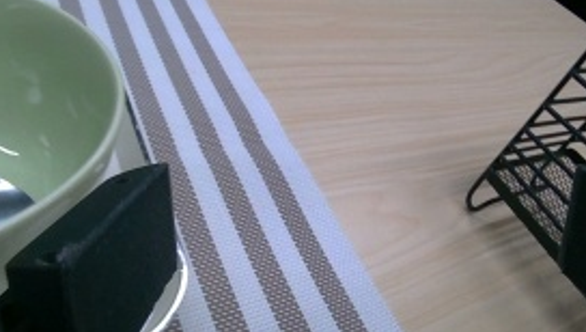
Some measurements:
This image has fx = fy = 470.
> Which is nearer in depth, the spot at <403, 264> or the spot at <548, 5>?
The spot at <403, 264>
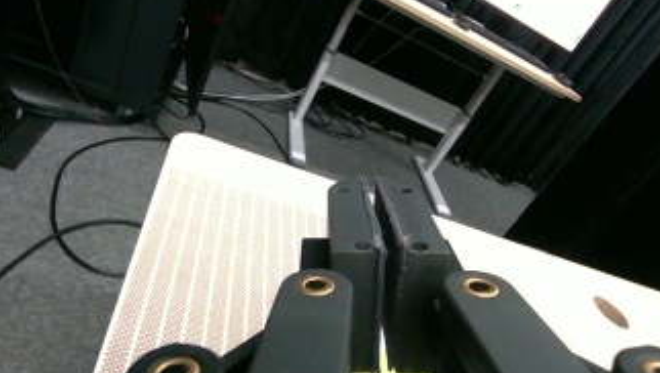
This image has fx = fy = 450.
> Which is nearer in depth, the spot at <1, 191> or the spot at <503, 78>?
The spot at <1, 191>
